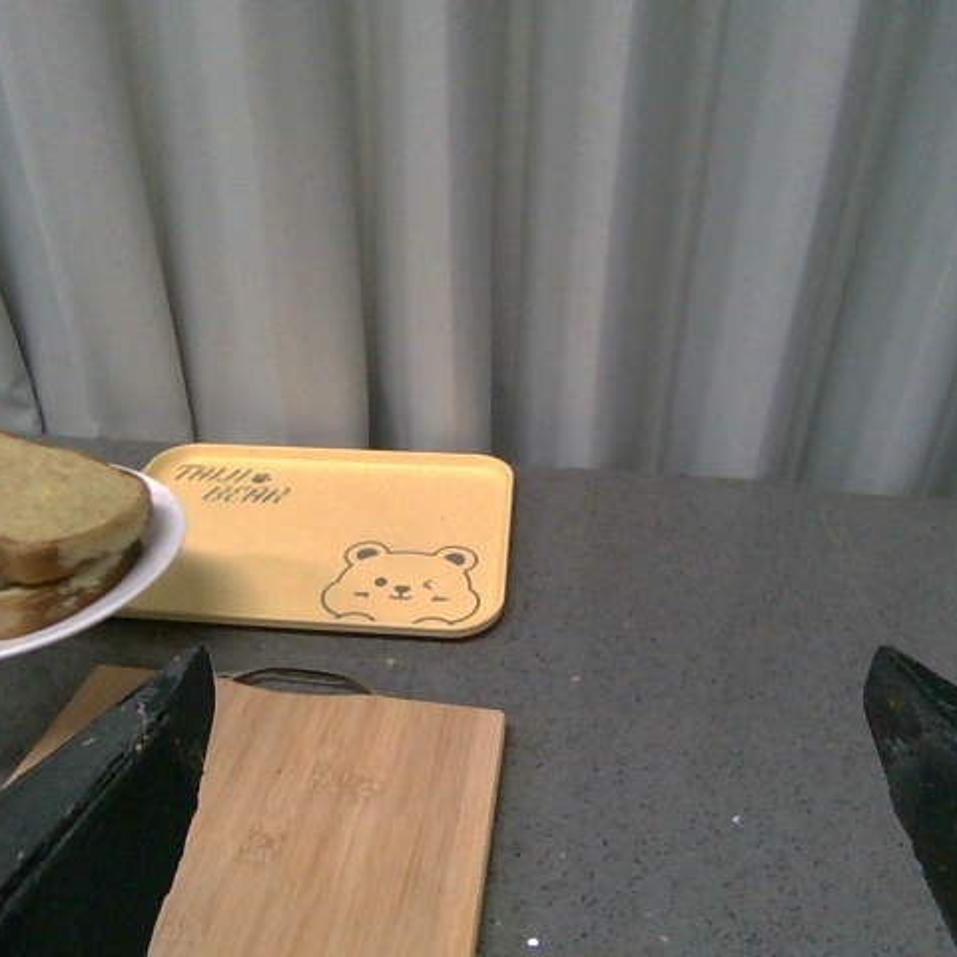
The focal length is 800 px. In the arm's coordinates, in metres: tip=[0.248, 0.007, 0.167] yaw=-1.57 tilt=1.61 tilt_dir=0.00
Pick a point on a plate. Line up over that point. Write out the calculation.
Plate: pixel (148, 569)
Where the gripper would land: below the picture
Gap right in the picture ≈ -0.174 m
Gap up in the picture ≈ 0.265 m
Picture right, in the arm's axes = (cos(yaw), sin(yaw)) = (cos(-1.57), sin(-1.57)) = (0.001, -1.000)
Picture up, in the arm's axes = (-sin(yaw), cos(yaw)) = (1.000, 0.001)
Move = gap right × picture right + gap up × picture up = -0.174 × (0.001, -1.000) + 0.265 × (1.000, 0.001) = (0.265, 0.174) m
Target = tip + move = (0.248, 0.007) + (0.265, 0.174) = (0.513, 0.181) m
Length of the move = √(0.265² + 0.174²) = 0.317 m
Already lined up (within 0.02 m)? 0.317 ≥ 0.02, so no
